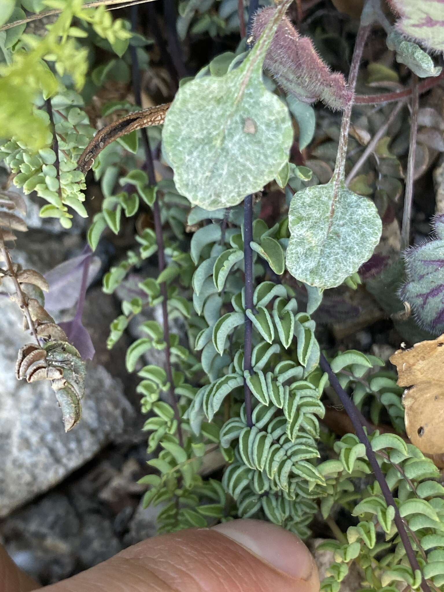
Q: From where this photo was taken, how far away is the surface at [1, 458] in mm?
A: 164
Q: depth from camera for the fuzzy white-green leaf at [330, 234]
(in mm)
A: 121
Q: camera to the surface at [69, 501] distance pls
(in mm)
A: 172
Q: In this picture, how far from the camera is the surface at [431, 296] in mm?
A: 136
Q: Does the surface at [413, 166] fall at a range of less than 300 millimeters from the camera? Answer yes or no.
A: yes
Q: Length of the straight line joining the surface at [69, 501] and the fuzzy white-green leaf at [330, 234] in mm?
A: 96
